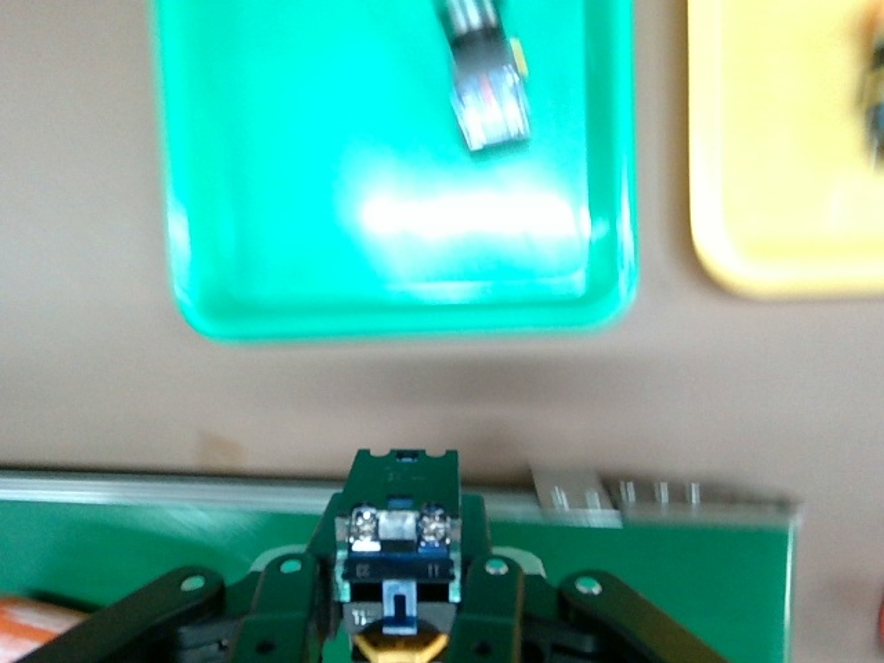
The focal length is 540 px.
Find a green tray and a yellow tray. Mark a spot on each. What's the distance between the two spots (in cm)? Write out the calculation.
Green tray: at (333, 210), depth ~ 30.8 cm
Yellow tray: at (788, 194), depth ~ 28.0 cm
Offset in the image plane ~ 24.6 cm
Depth offset = 30.8 - 28.0 = 2.8 cm
Distance = sqrt(offset in the image plane**2 + depth offset**2) = sqrt(24.6**2 + 2.8**2) = 24.8 cm
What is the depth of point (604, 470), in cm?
30.3
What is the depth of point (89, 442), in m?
0.338
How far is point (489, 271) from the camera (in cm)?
30.0
